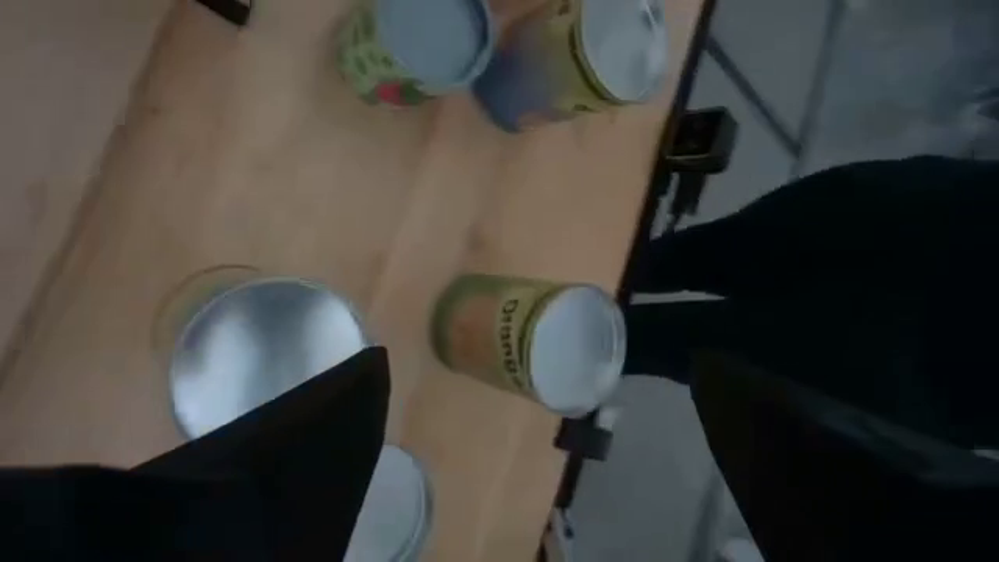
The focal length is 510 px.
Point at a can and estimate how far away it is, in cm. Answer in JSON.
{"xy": [414, 46], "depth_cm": 24.1}
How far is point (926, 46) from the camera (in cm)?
328.4
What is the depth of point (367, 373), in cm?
9.0
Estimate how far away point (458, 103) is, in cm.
31.6
